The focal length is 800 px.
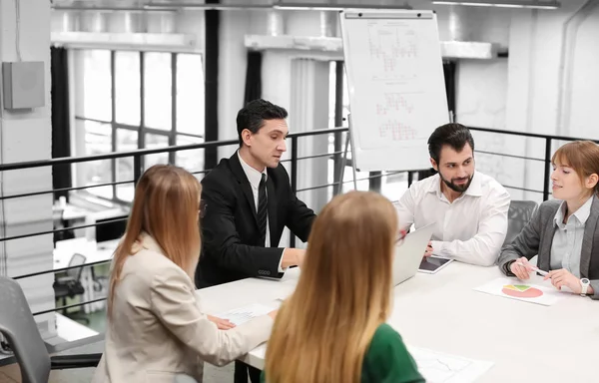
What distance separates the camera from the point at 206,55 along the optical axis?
8750mm

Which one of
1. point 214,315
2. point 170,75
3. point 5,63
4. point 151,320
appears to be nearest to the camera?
point 151,320

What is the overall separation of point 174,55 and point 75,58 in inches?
74.5

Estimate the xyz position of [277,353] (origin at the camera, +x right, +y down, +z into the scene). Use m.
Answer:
(-0.04, 0.31, 1.52)

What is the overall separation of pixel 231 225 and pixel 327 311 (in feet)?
4.42

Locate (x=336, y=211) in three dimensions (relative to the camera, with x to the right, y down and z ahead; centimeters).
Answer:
(7, 4, 144)

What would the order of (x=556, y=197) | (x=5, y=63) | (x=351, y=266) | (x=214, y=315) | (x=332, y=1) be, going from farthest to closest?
1. (x=332, y=1)
2. (x=5, y=63)
3. (x=556, y=197)
4. (x=214, y=315)
5. (x=351, y=266)

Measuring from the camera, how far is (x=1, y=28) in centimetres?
479

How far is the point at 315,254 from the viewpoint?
145 centimetres

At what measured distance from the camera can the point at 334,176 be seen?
8.55m

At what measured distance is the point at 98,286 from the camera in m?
9.98

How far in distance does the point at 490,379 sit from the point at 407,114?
2.68m

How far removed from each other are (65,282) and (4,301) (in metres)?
7.82

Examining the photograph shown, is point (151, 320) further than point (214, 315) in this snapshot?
No

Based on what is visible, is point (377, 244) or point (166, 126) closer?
point (377, 244)

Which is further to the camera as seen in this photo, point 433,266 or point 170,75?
point 170,75

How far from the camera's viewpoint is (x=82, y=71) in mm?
10656

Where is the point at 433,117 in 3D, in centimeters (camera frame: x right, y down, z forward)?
(75, -42, 448)

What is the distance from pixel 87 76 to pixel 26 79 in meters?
5.95

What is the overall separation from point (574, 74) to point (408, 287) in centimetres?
399

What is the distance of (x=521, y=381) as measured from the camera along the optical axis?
189 cm

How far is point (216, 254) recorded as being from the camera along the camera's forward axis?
272cm

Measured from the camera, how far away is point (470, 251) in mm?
2879
